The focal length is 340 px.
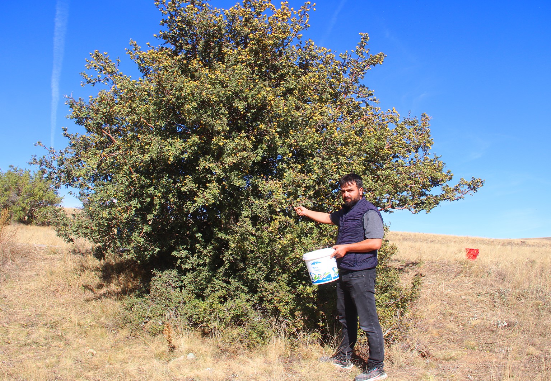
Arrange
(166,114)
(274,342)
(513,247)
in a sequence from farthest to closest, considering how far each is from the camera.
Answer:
(513,247) → (166,114) → (274,342)

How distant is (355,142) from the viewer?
21.9 ft

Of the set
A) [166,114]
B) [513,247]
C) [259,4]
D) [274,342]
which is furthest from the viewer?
[513,247]

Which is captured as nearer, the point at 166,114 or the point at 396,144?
the point at 166,114

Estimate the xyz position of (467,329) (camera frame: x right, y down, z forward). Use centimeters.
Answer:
(361, 261, 637)

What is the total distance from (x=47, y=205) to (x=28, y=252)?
13.9 metres

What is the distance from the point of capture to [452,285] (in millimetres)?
8852

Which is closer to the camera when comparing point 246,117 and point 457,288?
point 246,117

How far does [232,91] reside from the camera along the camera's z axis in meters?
6.02

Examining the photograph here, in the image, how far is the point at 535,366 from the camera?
458 cm

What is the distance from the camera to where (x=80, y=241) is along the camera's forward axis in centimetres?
1212

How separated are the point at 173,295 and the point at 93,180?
138 inches

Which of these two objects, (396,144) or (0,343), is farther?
(396,144)

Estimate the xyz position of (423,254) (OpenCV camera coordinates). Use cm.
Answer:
(539, 235, 1238)

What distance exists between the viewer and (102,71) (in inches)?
325

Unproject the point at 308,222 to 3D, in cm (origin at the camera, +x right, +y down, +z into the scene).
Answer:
(58, 55, 586)

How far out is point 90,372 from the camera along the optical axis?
4496 mm

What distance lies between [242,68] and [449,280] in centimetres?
776

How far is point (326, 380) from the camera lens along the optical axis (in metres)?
3.90

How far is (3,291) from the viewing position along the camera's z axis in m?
8.05

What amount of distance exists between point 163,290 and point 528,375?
19.6ft

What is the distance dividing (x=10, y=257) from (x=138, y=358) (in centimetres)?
729

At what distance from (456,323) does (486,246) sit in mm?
12552
